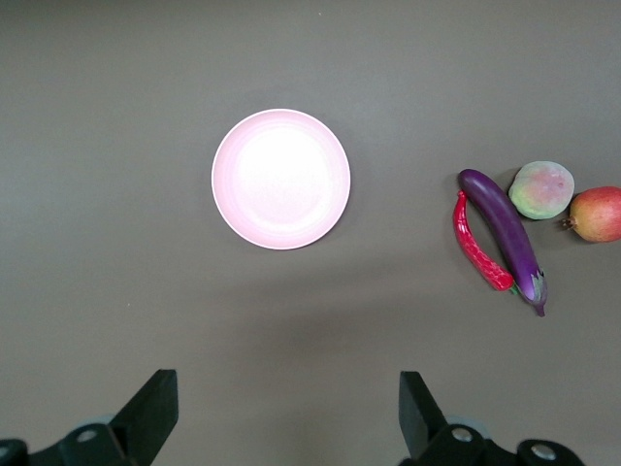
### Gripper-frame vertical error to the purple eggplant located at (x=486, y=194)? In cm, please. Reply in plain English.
The gripper's vertical error to the purple eggplant located at (x=486, y=194), expressed in its own frame, is 9.0 cm up.

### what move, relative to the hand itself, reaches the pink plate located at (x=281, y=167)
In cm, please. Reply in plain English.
Approximately 3.6 cm to the left, 12.9 cm up and 39.2 cm forward.

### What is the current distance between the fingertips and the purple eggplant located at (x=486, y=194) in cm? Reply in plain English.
It's 44.7 cm.

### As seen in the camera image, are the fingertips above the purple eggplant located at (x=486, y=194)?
No.

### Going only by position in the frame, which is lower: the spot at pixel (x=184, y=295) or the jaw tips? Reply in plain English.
The jaw tips are lower in the frame.

